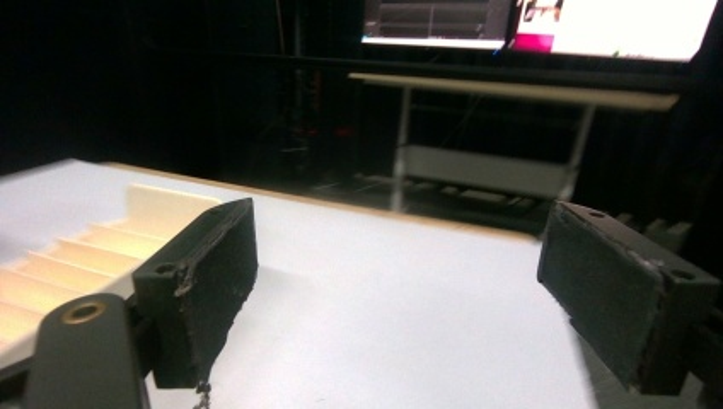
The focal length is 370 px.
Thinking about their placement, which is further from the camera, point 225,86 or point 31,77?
point 225,86

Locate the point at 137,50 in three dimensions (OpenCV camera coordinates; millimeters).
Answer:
(-724, -505, 1194)

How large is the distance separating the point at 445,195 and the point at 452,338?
1.80m

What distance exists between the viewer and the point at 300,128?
214.3 cm

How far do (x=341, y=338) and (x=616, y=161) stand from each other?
1824mm

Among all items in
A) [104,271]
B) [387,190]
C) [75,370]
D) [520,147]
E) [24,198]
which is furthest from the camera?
[387,190]

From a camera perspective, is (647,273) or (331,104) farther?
(331,104)

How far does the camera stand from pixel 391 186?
80.03 inches

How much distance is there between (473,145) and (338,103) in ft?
2.52

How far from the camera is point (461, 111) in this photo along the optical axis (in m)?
1.75

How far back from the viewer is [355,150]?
176.7 cm

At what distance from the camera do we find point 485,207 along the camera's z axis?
1.95 meters

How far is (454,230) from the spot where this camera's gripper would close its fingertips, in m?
0.40

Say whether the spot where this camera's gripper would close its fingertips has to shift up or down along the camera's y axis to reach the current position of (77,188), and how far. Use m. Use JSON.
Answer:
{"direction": "up", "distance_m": 0.035}

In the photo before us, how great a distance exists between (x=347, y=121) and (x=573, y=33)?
1.12m

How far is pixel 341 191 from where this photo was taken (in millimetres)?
1958

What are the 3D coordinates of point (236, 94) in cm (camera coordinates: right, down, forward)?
(-52.9, -47.4, 157.6)

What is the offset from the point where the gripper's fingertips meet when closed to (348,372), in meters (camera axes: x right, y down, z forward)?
(-0.018, 0.119, 0.169)

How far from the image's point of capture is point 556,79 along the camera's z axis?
102.6cm

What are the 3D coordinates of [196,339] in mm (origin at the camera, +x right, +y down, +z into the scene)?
(-30, 25, 69)

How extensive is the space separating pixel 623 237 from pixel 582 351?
293 mm

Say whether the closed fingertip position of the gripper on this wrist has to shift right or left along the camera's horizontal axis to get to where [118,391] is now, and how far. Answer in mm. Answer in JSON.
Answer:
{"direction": "left", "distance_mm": 40}

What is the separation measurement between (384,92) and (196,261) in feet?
6.10

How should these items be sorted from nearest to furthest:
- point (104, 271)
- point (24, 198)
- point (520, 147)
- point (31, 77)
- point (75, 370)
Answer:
1. point (75, 370)
2. point (104, 271)
3. point (24, 198)
4. point (31, 77)
5. point (520, 147)

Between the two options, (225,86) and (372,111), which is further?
(372,111)

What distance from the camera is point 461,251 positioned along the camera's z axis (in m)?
0.45

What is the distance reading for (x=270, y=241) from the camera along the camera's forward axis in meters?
0.45
